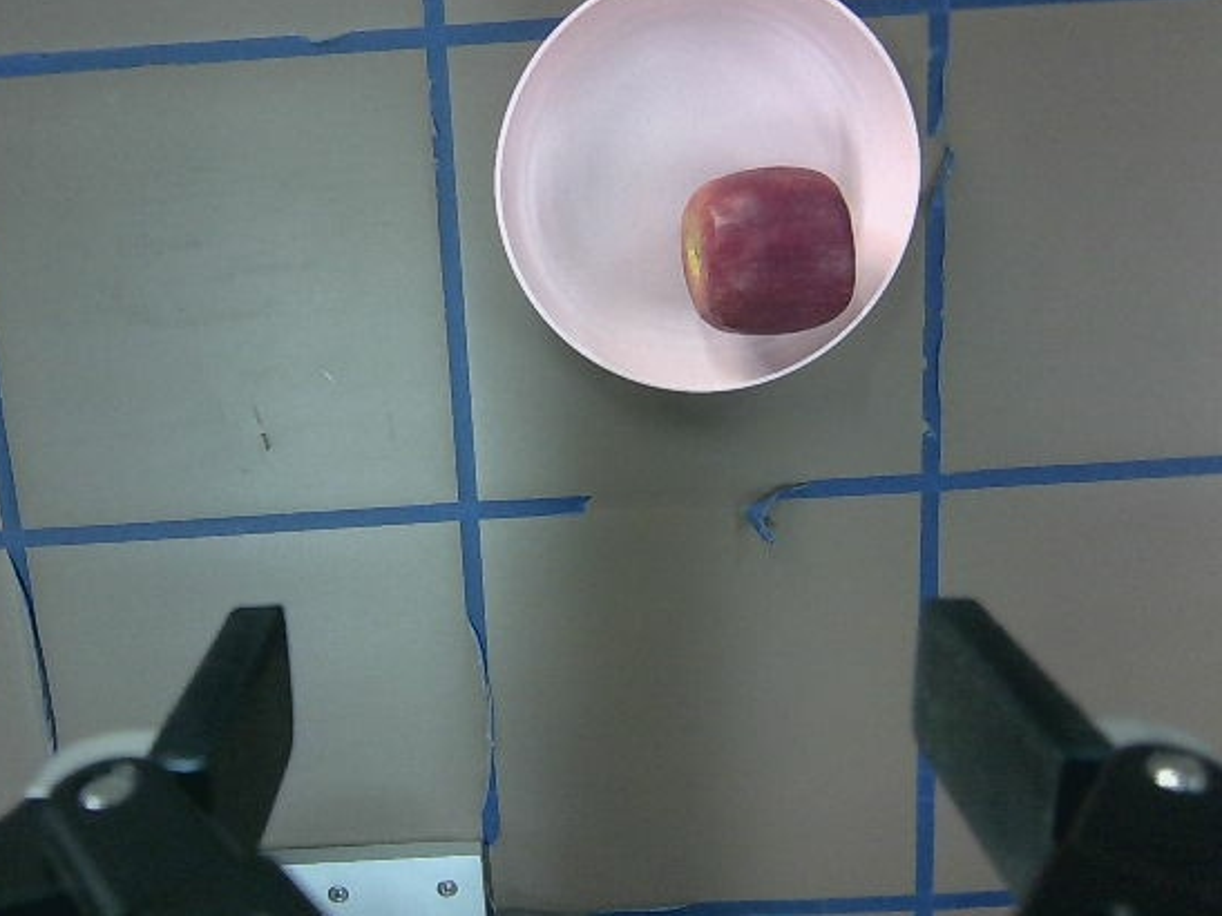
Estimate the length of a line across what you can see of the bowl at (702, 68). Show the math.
Physical size ≈ 19.5 cm
Opposite edges: (497, 176), (919, 176)
Size in the image = 919 − 497 = 422 px
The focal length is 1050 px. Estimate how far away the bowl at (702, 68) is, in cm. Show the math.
Distance = focal length × physical size / size in the image = 1050 × 19.5 / 422 = 48.5 cm
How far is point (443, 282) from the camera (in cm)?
51.8
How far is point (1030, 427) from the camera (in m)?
0.53
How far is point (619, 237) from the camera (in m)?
0.51
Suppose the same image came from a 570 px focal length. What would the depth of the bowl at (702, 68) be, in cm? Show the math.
Distance = focal length × physical size / size in the image = 570 × 19.5 / 422 = 26.3 cm
